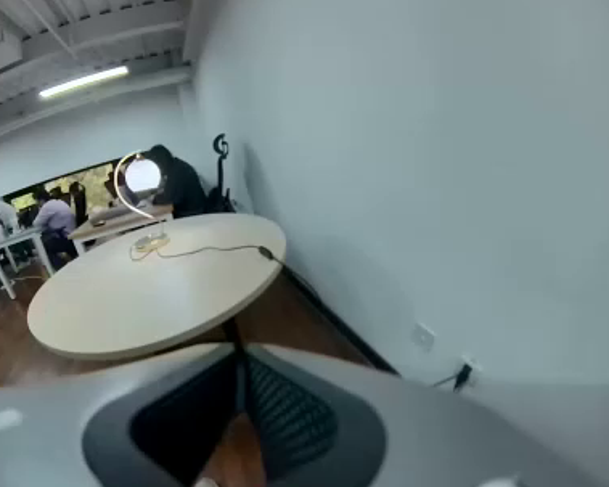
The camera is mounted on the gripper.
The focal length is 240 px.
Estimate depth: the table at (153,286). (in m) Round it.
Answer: ~0.58 m.
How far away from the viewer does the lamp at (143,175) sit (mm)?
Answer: ~752 mm.
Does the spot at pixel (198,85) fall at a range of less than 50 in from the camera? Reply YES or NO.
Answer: NO.
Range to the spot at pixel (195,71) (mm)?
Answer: ~2574 mm.
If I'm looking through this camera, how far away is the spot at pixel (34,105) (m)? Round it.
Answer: ~1.89 m.
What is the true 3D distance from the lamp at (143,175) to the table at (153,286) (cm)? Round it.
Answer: ~46 cm.
